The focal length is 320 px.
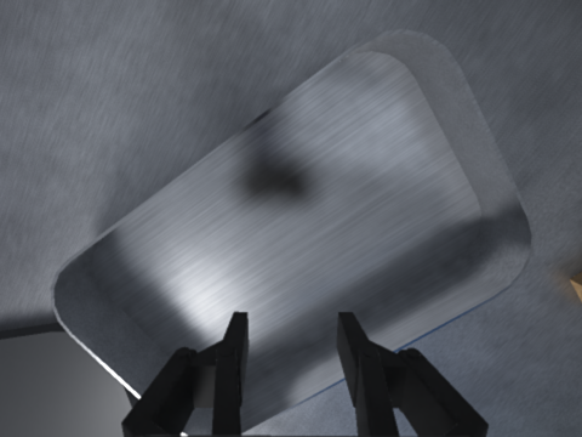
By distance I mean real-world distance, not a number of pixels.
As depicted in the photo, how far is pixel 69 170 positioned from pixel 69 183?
0.010m

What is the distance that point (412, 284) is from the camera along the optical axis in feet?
0.884

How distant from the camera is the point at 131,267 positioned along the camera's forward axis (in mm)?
247

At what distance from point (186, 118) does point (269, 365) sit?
218 mm

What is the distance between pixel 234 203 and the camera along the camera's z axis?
0.237 metres

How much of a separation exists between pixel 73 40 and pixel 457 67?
231mm

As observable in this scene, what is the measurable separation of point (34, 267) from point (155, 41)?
19.8cm

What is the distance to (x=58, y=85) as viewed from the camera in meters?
0.206

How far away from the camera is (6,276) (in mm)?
245

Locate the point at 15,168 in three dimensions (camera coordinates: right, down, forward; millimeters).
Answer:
(-200, -36, 220)

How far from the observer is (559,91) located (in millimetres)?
233

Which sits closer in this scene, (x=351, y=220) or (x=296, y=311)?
(x=351, y=220)

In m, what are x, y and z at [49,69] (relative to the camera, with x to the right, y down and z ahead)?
(-0.160, -0.098, 0.203)

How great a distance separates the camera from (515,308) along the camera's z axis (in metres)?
0.287

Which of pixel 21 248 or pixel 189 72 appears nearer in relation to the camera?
pixel 189 72

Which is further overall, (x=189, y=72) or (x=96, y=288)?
(x=96, y=288)

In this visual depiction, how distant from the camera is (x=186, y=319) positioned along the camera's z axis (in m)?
0.265
